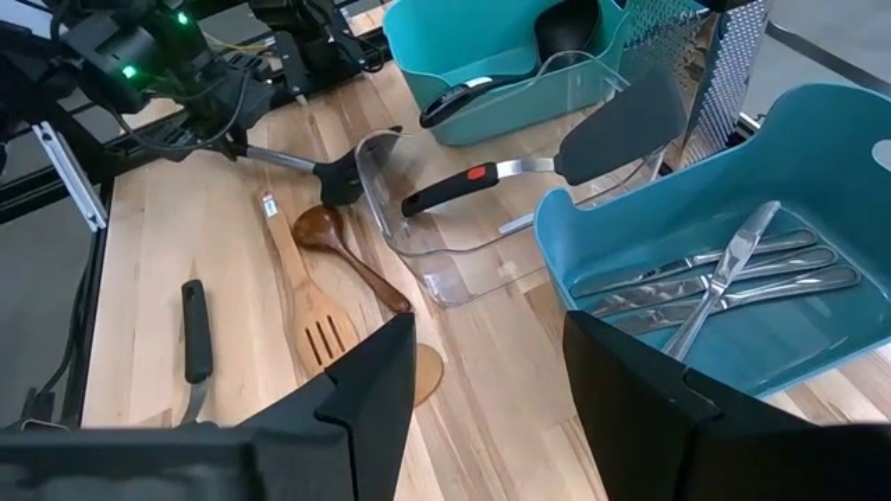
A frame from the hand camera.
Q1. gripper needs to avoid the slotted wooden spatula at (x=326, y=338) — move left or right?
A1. Right

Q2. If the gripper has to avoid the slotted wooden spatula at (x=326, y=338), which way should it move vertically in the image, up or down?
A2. Up

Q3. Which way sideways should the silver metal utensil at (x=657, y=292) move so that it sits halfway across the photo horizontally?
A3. Left

